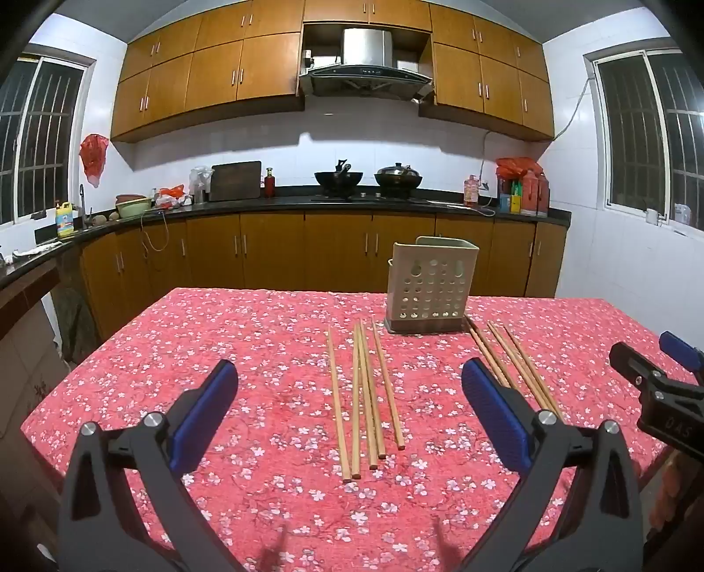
which farther the beige perforated utensil holder at (429, 286) vs the spot at pixel (390, 506): the beige perforated utensil holder at (429, 286)
farther from camera (the counter at (247, 352) vs the spot at pixel (258, 85)): the spot at pixel (258, 85)
the spot at pixel (553, 178) depth estimate: 1.6 m
